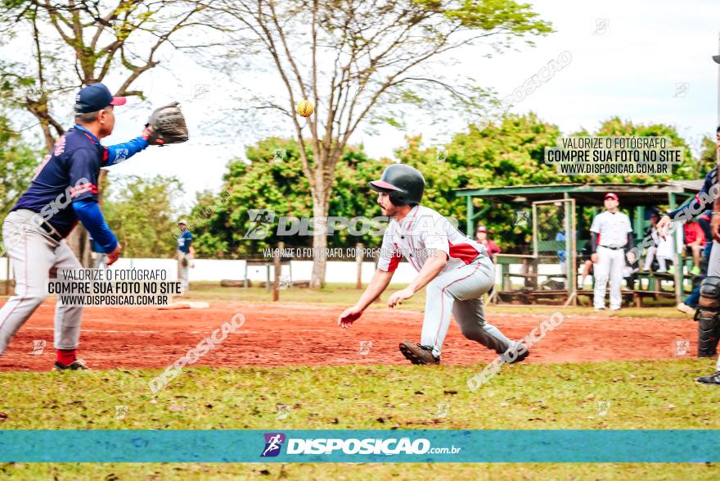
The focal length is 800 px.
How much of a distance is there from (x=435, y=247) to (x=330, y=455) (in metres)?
2.73

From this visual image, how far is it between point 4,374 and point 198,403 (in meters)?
2.06

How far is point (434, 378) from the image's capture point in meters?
6.37

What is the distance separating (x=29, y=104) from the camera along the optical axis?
70.4 ft

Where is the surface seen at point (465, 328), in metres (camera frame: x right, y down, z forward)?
(0.97, 0.81, 7.38)

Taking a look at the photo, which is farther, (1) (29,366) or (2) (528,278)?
(2) (528,278)

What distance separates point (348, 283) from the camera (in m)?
36.2

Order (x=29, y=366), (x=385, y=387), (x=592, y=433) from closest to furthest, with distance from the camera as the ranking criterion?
1. (x=592, y=433)
2. (x=385, y=387)
3. (x=29, y=366)

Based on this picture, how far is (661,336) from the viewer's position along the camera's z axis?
1084 centimetres

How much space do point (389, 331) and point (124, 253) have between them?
2375 centimetres

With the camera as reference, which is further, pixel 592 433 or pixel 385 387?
pixel 385 387

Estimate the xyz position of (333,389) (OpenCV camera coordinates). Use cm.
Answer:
(-20, 111, 596)

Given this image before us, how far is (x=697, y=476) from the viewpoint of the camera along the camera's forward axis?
397 cm

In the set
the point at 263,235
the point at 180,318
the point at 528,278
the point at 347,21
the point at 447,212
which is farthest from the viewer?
the point at 263,235

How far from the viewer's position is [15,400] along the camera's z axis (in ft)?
18.0

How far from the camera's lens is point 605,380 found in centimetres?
666

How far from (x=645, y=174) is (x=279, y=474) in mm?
24563

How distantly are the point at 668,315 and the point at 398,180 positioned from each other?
33.4 feet

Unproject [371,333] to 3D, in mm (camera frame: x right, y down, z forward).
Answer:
(155, 1301, 11273)

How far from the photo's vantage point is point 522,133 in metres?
30.6

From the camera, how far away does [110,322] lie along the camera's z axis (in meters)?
12.5

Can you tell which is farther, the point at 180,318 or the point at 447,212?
the point at 447,212

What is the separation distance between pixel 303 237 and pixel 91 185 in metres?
31.7
